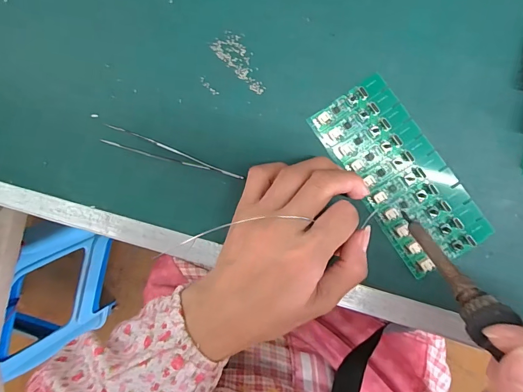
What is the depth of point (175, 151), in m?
0.28
